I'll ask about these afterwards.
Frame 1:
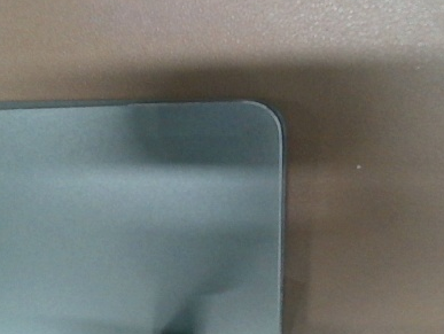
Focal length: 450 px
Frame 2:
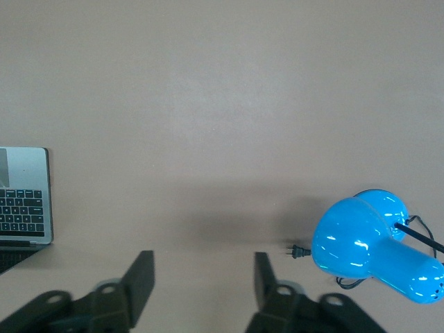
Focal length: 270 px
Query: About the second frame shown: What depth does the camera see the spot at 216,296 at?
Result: ~59.9cm
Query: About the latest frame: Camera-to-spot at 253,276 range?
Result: ~59.1cm
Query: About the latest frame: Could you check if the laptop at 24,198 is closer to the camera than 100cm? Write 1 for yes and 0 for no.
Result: 1
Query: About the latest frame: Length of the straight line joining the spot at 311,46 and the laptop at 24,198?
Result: ~67.5cm
